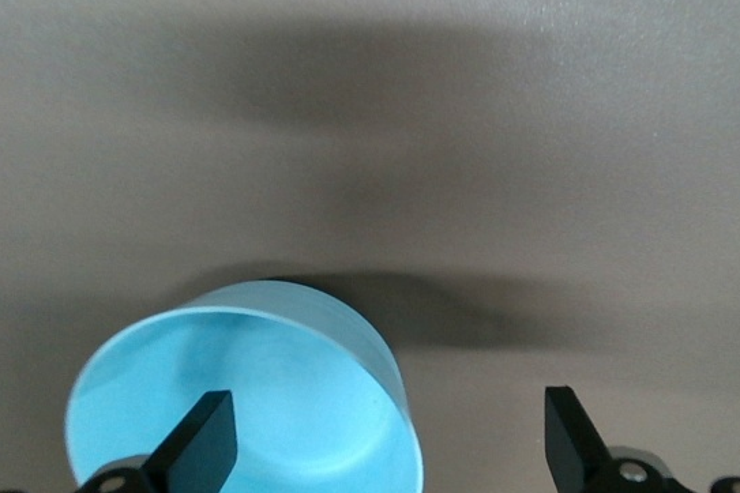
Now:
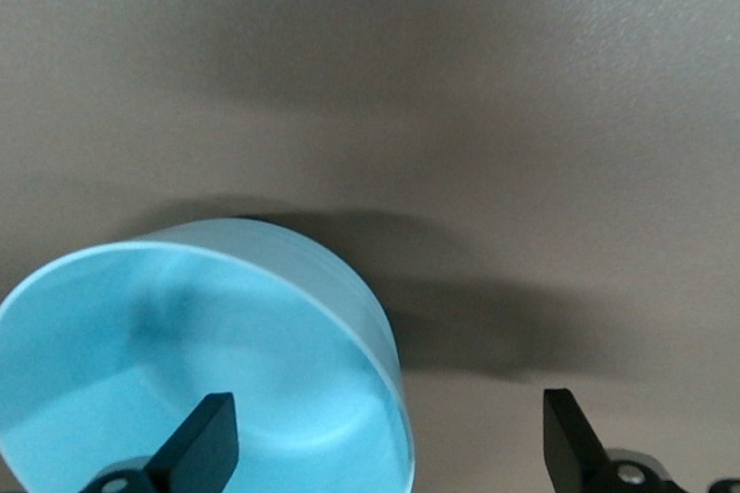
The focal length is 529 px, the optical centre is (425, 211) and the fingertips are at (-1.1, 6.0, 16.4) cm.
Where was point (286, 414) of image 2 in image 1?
[312, 443]
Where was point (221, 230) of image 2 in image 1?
[249, 291]
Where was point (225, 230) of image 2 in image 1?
[252, 290]
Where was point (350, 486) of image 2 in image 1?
out of view
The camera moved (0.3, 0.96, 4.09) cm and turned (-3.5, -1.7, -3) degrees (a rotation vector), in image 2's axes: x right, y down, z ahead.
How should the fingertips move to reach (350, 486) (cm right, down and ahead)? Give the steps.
In image 1: out of view, so can't triangulate
Depth ≈ 17.6 cm
Right of the camera = (x − centre x) × depth ÷ focal length = (350 − 425) × 17.6 ÷ 529 = -2.5 cm
Down from the camera = (y − centre y) × depth ÷ focal length = (486 − 211) × 17.6 ÷ 529 = 9.1 cm
From the fingertips = (right, down, depth) − fingertips = (-2.5, 9.1, 17.6) − (-1.1, 6.0, 16.4) = (-1.4, 3.1, 1.2) cm
Is that point where the fingertips would close? no
